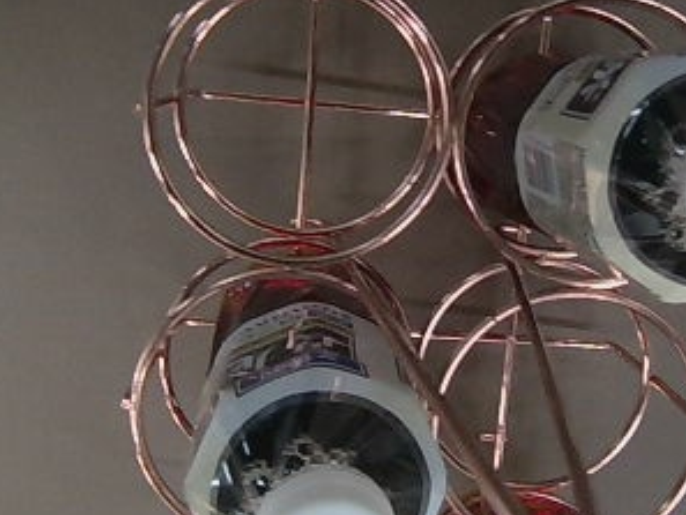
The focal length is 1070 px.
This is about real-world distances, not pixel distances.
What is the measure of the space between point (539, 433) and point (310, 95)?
169mm

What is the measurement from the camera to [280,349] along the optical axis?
0.287m

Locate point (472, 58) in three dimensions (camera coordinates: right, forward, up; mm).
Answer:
(50, 417, 78)

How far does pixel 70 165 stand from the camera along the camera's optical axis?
0.448m

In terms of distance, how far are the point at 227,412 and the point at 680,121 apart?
0.127 metres

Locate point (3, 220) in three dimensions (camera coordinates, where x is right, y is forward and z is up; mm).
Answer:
(-137, 456, 15)

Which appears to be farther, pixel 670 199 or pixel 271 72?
pixel 271 72

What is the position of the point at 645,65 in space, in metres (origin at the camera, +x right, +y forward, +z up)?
(0.075, 0.261, 0.048)

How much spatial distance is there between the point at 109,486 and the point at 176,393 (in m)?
0.052

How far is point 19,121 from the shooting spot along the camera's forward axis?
0.447 m

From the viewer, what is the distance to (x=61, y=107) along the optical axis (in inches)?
17.48

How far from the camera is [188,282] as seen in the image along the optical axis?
1.479 ft

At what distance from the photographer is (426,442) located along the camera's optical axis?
25.3 centimetres

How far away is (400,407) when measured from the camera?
0.255 m

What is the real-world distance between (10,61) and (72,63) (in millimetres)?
25

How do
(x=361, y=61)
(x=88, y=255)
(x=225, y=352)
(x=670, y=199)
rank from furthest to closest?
(x=88, y=255) > (x=361, y=61) > (x=225, y=352) > (x=670, y=199)

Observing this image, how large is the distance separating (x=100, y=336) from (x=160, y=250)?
4.5 cm

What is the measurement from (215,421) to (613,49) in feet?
0.776

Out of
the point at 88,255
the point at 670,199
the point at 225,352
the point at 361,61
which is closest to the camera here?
the point at 670,199

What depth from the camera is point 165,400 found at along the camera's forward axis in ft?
1.518

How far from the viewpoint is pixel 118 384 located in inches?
18.30

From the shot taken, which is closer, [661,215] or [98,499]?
[661,215]

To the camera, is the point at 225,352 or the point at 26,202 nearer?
the point at 225,352
